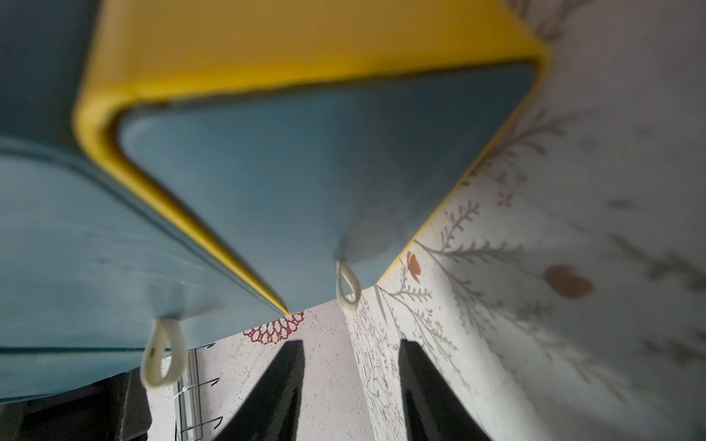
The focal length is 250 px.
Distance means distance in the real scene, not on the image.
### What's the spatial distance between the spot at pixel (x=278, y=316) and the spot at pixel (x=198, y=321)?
approximately 65 millimeters

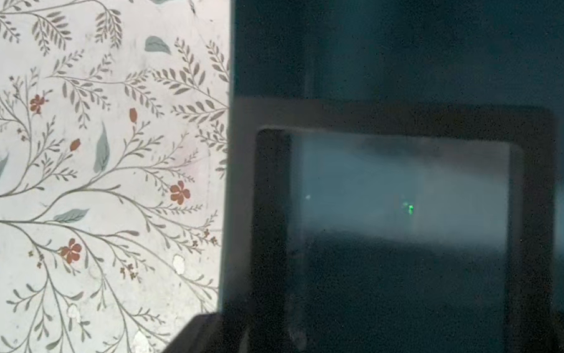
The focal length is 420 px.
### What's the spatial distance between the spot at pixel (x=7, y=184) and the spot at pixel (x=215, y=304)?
approximately 188 millimeters

